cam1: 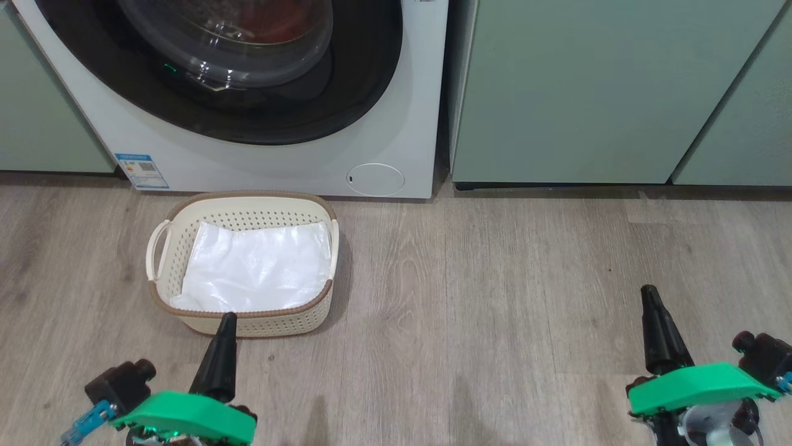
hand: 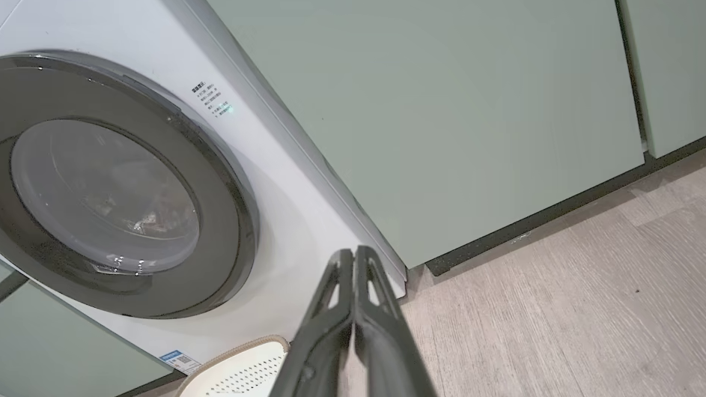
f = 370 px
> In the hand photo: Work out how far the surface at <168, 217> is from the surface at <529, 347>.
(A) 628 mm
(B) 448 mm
(A)
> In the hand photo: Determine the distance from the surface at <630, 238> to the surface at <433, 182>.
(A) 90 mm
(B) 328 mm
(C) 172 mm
(B)
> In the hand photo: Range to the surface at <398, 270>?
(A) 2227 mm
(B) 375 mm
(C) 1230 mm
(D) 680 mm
(D)
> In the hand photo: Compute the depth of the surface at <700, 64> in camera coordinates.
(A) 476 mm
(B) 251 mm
(A)
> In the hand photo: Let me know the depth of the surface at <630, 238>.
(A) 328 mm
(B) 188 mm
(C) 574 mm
(C)
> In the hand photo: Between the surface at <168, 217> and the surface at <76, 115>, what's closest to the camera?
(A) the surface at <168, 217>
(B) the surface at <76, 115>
(B)
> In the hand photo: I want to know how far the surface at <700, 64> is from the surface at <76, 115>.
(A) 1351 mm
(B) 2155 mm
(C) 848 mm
(C)
